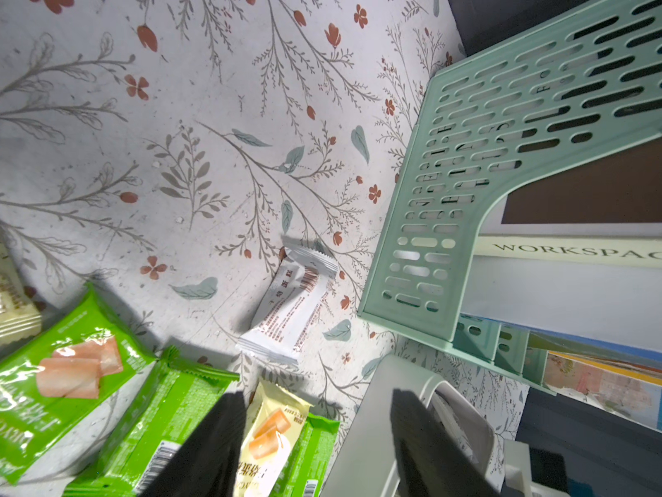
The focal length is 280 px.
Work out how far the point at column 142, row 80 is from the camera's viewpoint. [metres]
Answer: approx. 0.146 m
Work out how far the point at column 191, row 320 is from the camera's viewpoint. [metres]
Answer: approx. 0.170 m
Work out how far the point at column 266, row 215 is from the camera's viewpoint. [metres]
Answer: approx. 0.200 m
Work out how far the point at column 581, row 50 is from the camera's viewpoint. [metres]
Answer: approx. 0.210 m
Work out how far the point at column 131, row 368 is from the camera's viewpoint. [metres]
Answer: approx. 0.138 m
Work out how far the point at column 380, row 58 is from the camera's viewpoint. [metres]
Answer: approx. 0.263 m
